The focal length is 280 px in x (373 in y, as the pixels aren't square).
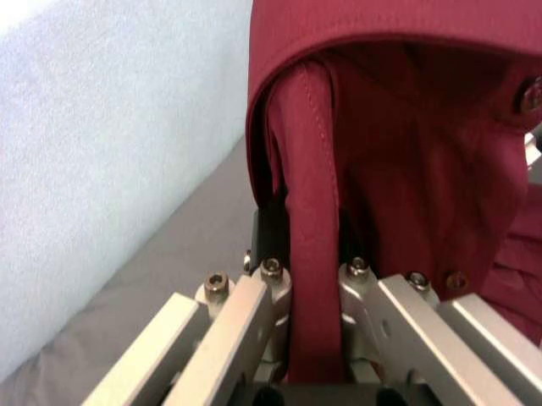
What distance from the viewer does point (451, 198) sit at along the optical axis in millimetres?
160

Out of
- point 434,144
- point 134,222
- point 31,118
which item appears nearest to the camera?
point 434,144

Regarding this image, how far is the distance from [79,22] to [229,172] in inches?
12.97

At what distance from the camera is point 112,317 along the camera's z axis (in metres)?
0.509

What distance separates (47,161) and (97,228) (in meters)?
0.124

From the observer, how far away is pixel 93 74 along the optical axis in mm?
421

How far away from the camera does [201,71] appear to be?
547mm

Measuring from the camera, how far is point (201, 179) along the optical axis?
2.065ft

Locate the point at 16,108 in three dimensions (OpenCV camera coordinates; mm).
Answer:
(-342, -98, 369)

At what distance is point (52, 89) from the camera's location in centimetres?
39.1

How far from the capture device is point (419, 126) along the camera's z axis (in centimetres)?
15.7

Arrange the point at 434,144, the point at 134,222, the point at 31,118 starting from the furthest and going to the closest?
the point at 134,222 > the point at 31,118 > the point at 434,144

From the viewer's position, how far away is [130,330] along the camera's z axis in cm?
48.6

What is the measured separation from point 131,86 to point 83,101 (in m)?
0.076

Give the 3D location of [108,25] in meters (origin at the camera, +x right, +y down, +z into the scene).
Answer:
(-0.243, -0.205, 0.414)

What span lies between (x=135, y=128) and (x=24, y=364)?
0.383 m

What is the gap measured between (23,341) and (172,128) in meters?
0.388

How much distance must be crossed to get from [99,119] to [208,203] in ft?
0.762

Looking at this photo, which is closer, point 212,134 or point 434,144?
point 434,144

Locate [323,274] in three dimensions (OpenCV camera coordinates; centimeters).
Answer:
(1.9, 1.8, 9.5)

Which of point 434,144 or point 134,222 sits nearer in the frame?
point 434,144

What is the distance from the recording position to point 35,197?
42.1cm
